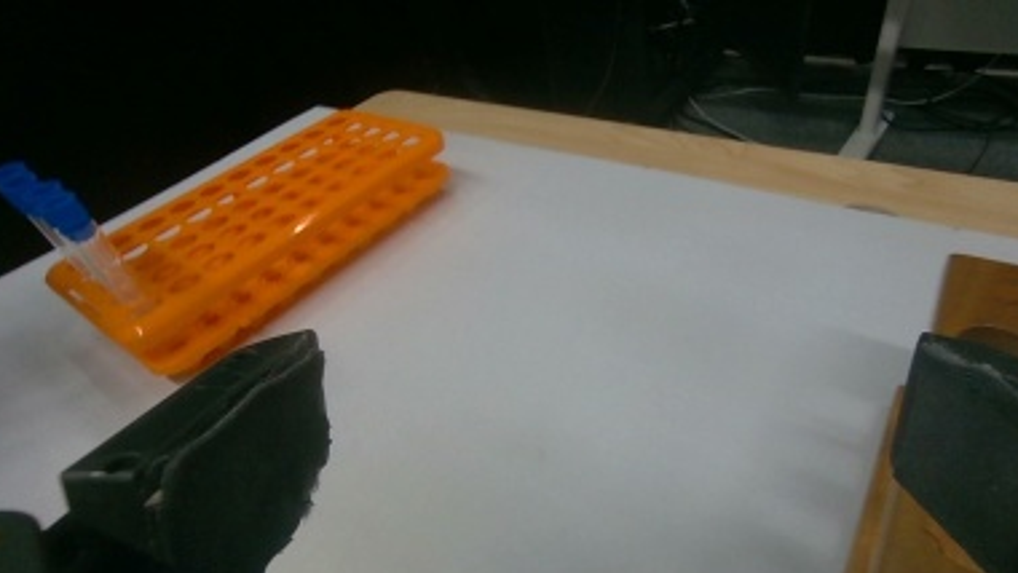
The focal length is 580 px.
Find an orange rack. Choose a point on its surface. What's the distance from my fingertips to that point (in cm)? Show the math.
Where the fingertips would meet: at (594, 354), depth ≈ 11.2 cm
Orange rack: at (229, 250), depth ≈ 34.6 cm
Forward = object depth - fingertip depth = 34.6 - 11.2 = 23.4 cm
Right of the fingertips ≈ -19.9 cm
Down from the fingertips ≈ -4.8 cm
Total distance = √(forward² + right² + down²) = √(23.4² + (-19.9)² + (-4.8)²) = 31.1 cm
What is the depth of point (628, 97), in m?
1.607
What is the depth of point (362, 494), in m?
0.263
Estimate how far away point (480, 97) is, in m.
1.636
